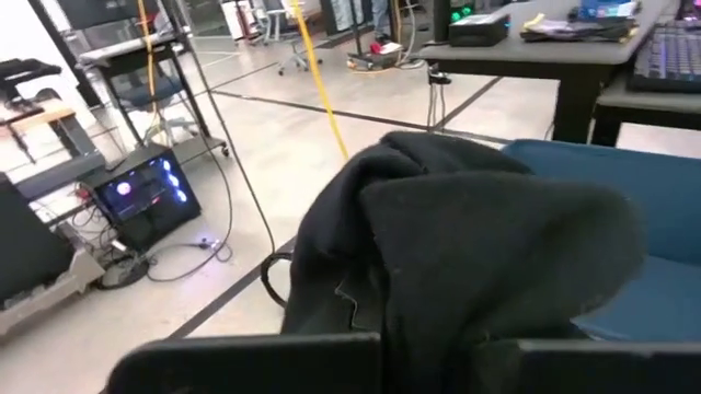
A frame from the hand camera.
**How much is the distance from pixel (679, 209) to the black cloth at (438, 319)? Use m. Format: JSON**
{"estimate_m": 0.49}

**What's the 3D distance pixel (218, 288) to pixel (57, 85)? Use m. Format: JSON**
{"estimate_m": 1.80}

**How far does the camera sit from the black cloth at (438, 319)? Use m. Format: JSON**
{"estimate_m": 0.07}

